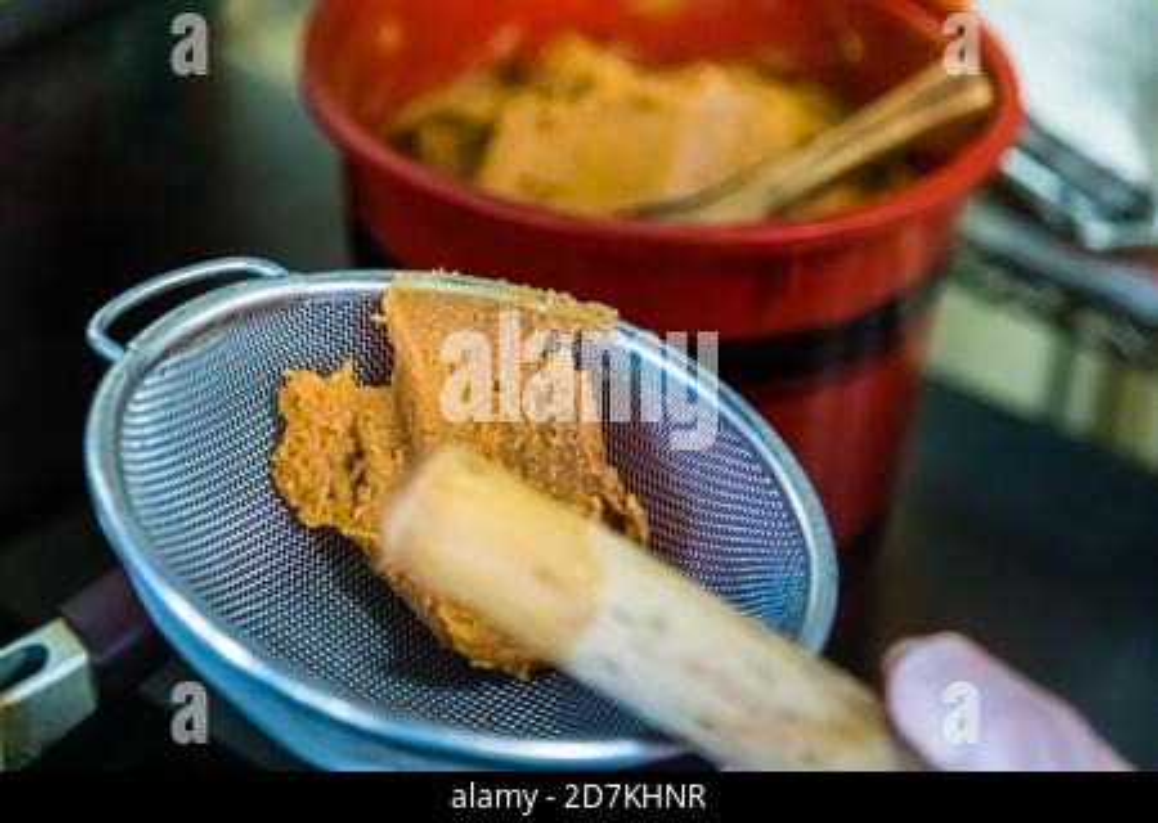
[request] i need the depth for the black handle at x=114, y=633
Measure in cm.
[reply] ~61.9cm
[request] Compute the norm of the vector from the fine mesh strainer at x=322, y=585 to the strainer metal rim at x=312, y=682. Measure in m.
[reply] ~0.063m
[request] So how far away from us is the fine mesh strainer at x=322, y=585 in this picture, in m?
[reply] ~0.615m
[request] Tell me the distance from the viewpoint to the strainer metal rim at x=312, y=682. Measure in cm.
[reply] ~55.4cm
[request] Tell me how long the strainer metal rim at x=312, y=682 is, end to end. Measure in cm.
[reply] ~14.8cm
